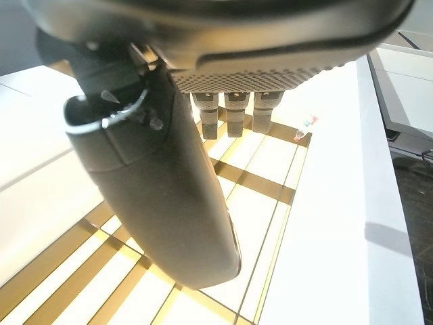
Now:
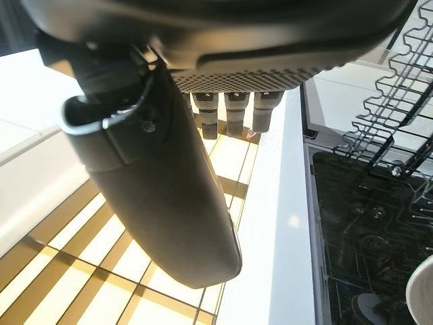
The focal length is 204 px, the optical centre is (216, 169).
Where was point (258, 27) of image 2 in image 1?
on the gripper
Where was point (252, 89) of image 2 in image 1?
on the gripper
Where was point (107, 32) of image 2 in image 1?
on the gripper
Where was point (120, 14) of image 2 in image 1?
on the gripper
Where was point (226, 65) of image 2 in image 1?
on the gripper
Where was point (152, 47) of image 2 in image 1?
on the gripper
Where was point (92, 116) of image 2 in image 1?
on the gripper
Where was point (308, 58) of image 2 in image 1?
on the gripper
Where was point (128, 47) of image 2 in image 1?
on the gripper
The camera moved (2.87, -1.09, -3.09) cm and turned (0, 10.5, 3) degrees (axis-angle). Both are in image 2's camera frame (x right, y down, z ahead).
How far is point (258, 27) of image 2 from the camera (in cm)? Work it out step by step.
In image 1: it moves with the camera, so can't triangulate
Estimated depth ≈ 4.7 cm
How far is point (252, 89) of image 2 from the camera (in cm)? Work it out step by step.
In image 1: it moves with the camera, so can't triangulate
Estimated depth ≈ 8.6 cm
